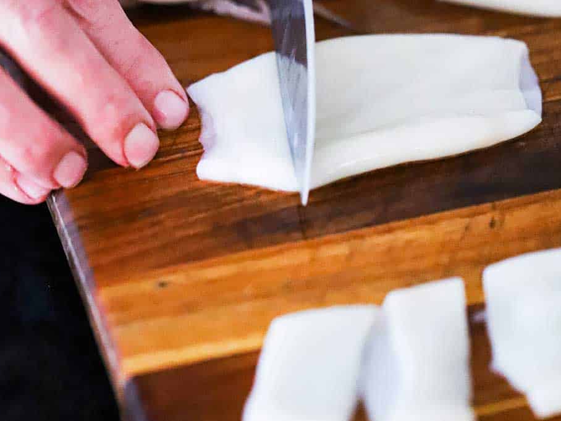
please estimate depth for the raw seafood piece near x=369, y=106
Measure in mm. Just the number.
479
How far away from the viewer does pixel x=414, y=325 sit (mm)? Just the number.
414
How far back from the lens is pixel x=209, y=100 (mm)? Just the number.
489
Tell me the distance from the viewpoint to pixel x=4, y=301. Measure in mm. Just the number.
468
